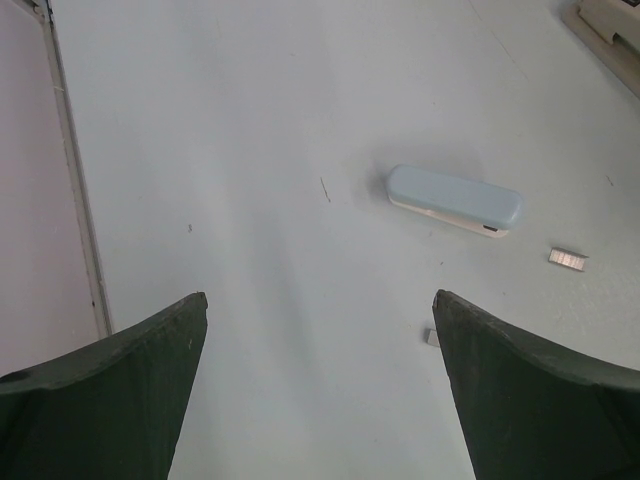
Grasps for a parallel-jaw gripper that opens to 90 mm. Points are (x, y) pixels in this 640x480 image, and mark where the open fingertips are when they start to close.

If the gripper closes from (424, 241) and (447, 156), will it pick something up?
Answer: Yes

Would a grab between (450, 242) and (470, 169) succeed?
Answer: Yes

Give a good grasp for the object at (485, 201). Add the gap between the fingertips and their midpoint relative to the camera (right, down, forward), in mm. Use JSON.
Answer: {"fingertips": [[437, 230], [457, 173]], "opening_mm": 51, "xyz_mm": [105, -35, 329]}

